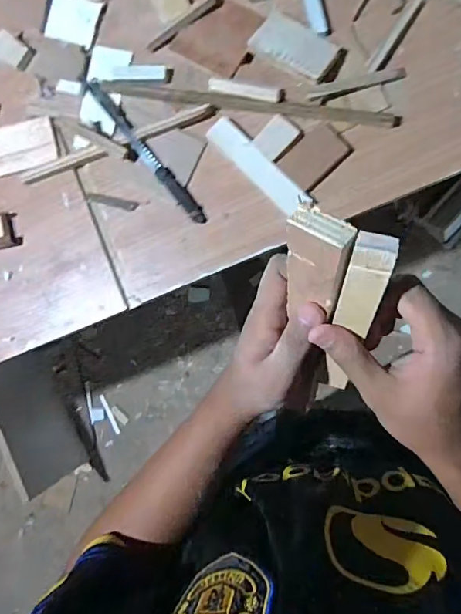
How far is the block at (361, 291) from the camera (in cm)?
25.5
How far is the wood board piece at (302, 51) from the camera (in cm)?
69.6
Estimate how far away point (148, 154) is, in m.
0.728
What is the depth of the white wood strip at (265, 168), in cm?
71.4
